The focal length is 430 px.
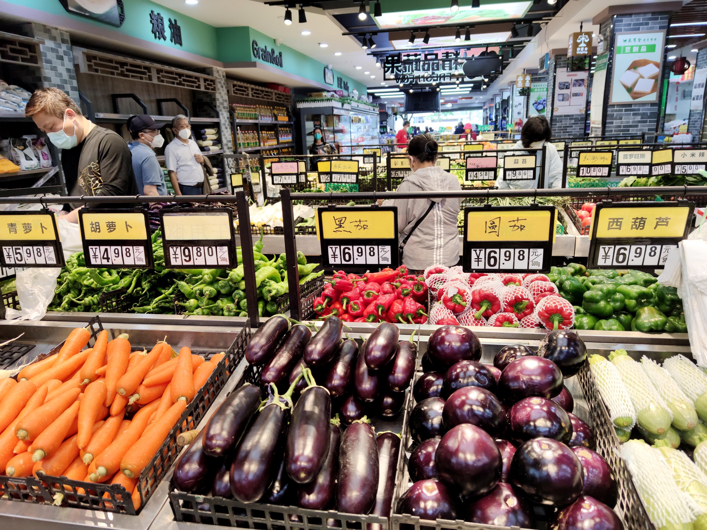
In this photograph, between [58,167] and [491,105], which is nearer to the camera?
[58,167]

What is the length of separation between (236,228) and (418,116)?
48.0m

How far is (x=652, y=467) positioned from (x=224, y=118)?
29.7 feet

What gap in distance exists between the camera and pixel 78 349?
1716 millimetres

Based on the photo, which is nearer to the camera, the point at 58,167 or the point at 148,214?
the point at 148,214

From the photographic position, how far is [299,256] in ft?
8.53

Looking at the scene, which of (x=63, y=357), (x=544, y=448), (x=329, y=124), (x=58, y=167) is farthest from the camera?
(x=329, y=124)

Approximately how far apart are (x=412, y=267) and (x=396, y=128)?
4368cm

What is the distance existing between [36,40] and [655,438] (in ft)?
19.6

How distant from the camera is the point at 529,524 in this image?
0.92 metres

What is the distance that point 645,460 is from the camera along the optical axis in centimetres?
118

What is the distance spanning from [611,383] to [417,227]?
2.03 meters

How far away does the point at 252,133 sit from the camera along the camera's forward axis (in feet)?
34.2

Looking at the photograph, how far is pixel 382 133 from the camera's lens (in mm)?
32594

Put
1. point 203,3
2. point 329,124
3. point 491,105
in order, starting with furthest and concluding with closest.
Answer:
1. point 491,105
2. point 329,124
3. point 203,3

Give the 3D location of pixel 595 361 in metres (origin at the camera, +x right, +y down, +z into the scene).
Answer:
(0.87, 0.35, 1.54)

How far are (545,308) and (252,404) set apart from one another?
127 centimetres

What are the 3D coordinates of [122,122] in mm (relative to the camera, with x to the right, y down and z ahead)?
(-3316, -2050, 6168)

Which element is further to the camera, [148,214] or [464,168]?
[464,168]

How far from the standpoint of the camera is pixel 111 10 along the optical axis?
18.3 feet

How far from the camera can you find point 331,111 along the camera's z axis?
44.4ft

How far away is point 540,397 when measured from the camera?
1.12 m

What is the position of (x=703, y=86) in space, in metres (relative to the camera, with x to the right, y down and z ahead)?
(12.39, -6.30, 15.16)
